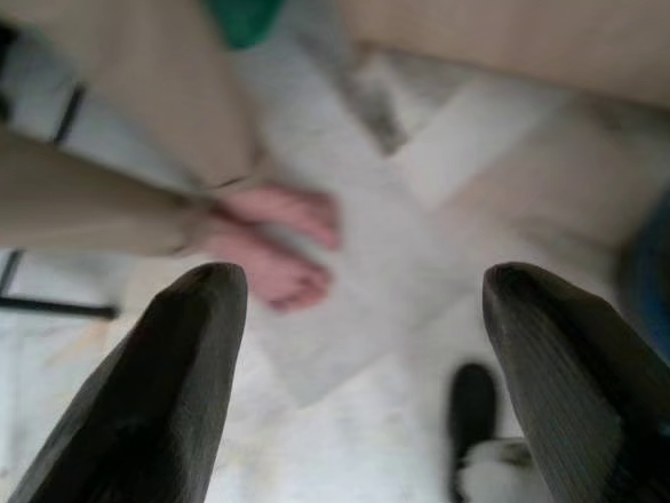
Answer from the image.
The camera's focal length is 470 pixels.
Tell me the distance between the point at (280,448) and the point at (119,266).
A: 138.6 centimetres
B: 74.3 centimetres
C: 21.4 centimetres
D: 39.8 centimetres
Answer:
D: 39.8 centimetres
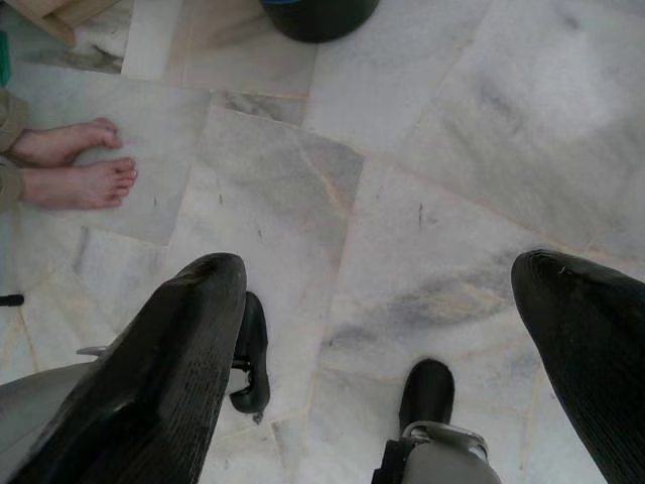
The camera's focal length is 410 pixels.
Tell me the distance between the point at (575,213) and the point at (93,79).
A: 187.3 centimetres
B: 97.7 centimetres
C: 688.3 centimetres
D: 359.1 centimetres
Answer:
B: 97.7 centimetres
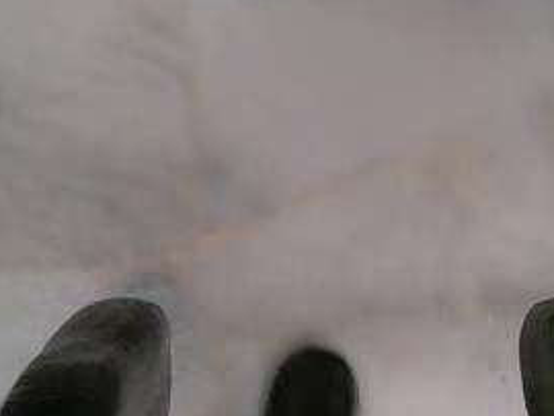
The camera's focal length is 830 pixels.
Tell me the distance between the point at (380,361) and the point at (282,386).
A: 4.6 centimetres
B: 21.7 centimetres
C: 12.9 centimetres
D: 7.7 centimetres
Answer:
B: 21.7 centimetres
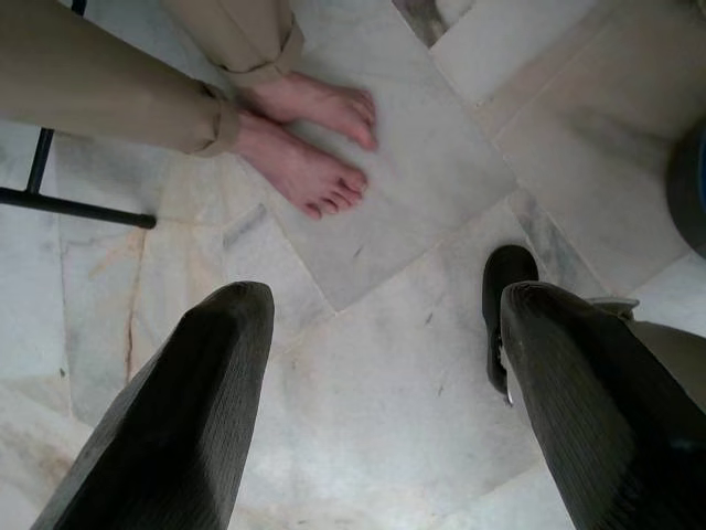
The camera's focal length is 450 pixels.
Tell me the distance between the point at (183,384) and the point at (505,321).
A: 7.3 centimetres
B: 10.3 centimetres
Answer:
A: 7.3 centimetres
